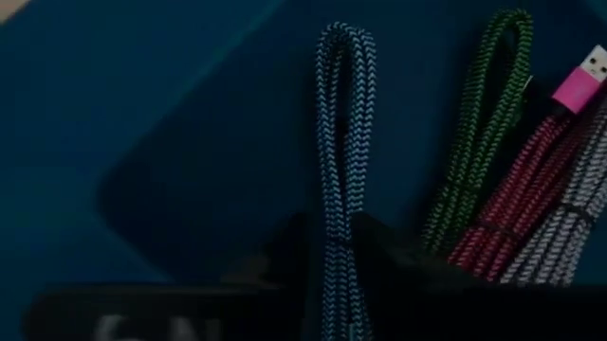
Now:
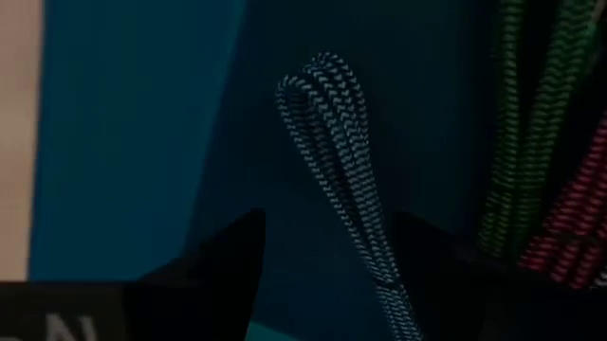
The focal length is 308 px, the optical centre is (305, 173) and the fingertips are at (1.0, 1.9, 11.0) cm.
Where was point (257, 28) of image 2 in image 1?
out of view
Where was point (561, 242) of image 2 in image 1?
[487, 234]
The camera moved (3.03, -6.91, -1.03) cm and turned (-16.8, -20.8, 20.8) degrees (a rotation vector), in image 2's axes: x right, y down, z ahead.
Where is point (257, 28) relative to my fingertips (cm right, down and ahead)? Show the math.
Match in image 1: out of view, so can't triangulate
Depth ≈ 11.0 cm
Right of the camera = (x − centre x) × depth / focal length = (257 − 305) × 11.0 / 308 = -1.7 cm
Down from the camera = (y − centre y) × depth / focal length = (28 − 173) × 11.0 / 308 = -5.2 cm
Offset = (right, down, depth) − fingertips = (-1.7, -5.2, 11.0) − (1.0, 1.9, 11.0) = (-2.7, -7.1, 0.0) cm
Would the fingertips close on that exact spot? no
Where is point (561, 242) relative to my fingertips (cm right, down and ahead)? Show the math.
Match in image 1: (487, 234)
Lens distortion: small
With the camera's turn undone = (487, 234) rotated by (16.8, 20.8, -20.8) degrees = (692, 26)
Disparity in y = 26 − 242 = -216 px
Pixels from centre = 26 − 173 = -147 px
Depth = (focal length × move down − pixels from centre × move ahead) / disparity = (308 × (-6.91) − (-147) × (-1.03)) / (-216) = (-2128.28 − 151.41) / (-216) = -2279.69 / (-216) = 10.6 cm
Right of the camera = (x − centre x) × depth / focal length = (561 − 305) × 10.6 / 308 = 8.8 cm
Down from the camera = (y − centre y) × depth / focal length = (242 − 173) × 10.6 / 308 = 2.4 cm
Offset = (right, down, depth) − fingertips = (8.8, 2.4, 10.6) − (1.0, 1.9, 11.0) = (7.8, 0.5, -0.4) cm
Would the fingertips close on that exact spot? no
